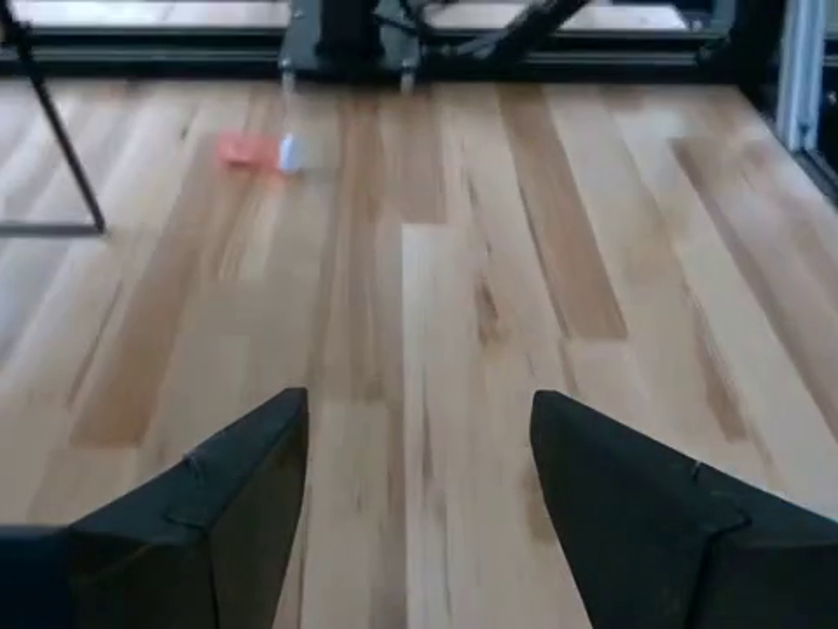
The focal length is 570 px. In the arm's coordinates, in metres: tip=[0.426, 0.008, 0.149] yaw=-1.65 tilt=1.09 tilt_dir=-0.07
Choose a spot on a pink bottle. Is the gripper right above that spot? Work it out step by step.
Pink bottle: at (255, 151)
Going straight down, the gripper lands: below the image
Offset right in the image ≈ -0.110 m
Offset up in the image ≈ 0.339 m
Image right, in the arm's axes = (cos(yaw), sin(yaw)) = (cos(-1.65), sin(-1.65)) = (-0.079, -0.997)
Image up, in the arm's axes = (-sin(yaw), cos(yaw)) = (0.997, -0.079)
Move = offset right × image right + offset up × image up = -0.110 × (-0.079, -0.997) + 0.339 × (0.997, -0.079) = (0.347, 0.083) m
Goal = tip + move = (0.426, 0.008) + (0.347, 0.083) = (0.773, 0.091) m
Length of the move = √(0.347² + 0.083²) = 0.357 m
Lined up (within 0.02 m)? 0.357 ≥ 0.02, so no
